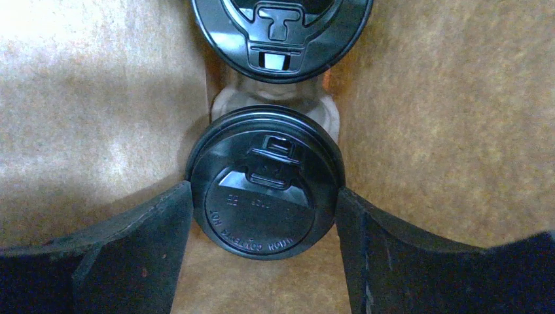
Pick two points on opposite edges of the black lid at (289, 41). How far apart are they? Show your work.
True size ≈ 6.8 cm
Endpoints: (209, 41), (354, 41)
Apparent size = 354 − 209 = 145 px
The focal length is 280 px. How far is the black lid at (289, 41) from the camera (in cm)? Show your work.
Depth = focal length × true size / apparent size = 280 × 6.8 / 145 = 13.1 cm
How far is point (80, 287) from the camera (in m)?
0.06
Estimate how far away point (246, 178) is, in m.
0.14
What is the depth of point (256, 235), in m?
0.15
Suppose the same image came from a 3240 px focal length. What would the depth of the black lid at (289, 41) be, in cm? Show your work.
Depth = focal length × true size / apparent size = 3240 × 6.8 / 145 = 151.9 cm
